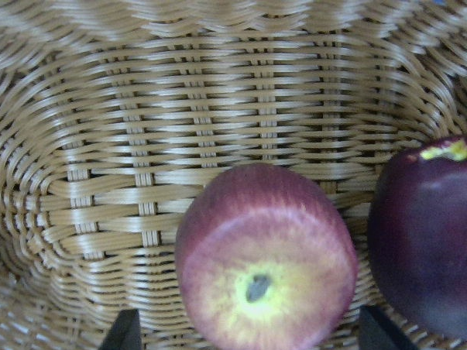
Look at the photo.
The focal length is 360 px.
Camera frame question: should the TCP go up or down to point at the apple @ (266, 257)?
up
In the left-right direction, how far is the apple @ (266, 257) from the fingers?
right: 0.005m
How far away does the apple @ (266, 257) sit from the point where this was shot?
0.129m
